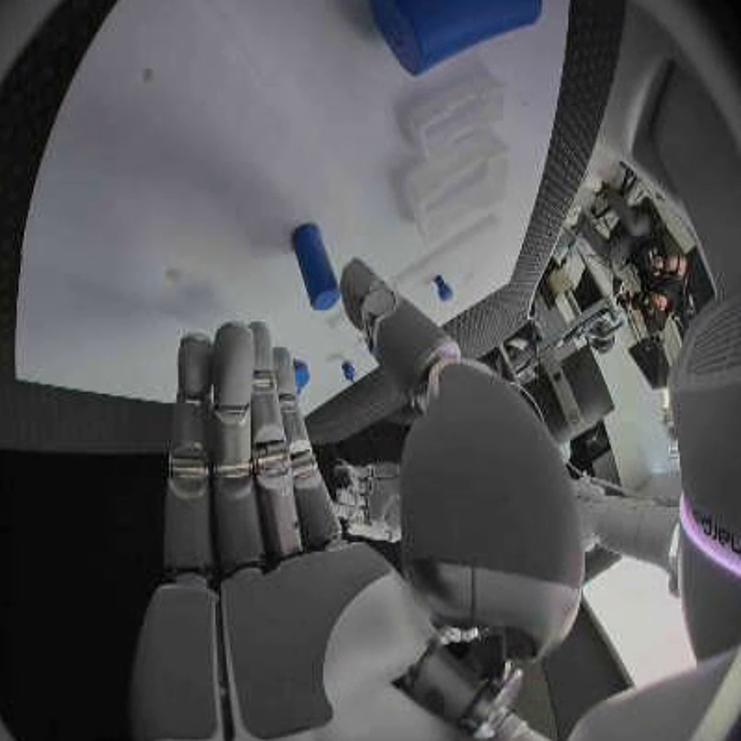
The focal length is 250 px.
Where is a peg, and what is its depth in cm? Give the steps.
Location: (314, 264)
Opposite edges: (302, 226), (329, 309)
Span in the image = sqrt((329 - 302)^2 + (309 - 226)^2) = 87 px
Real span ≈ 4.1 cm
Distance = focal length * real span / span in the image = 250 * 4.1 / 87 = 11.8 cm
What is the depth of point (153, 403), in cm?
20.3
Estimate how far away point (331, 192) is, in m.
0.115
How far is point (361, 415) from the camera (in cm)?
62.9
